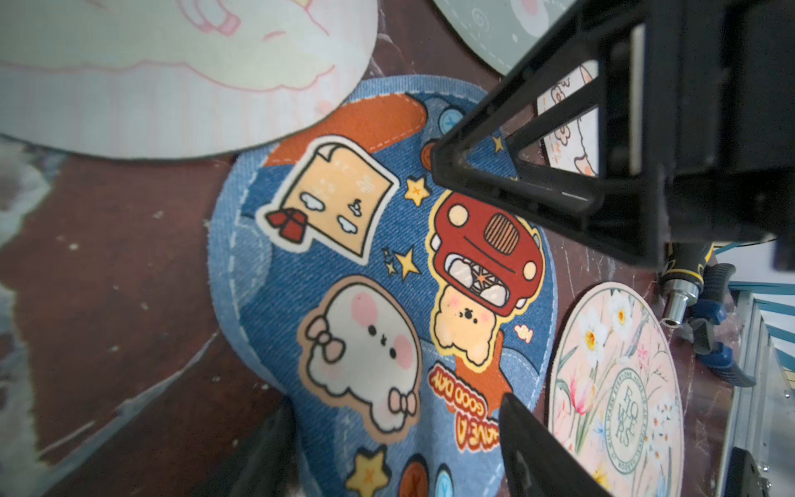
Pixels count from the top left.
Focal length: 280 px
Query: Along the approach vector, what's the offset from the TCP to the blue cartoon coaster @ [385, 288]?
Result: 0.034 meters
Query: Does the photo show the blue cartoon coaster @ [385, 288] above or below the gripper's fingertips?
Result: above
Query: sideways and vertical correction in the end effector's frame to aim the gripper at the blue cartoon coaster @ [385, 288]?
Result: 0.005 meters left / 0.021 meters up
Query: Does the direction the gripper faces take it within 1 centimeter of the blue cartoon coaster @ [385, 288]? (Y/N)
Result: N
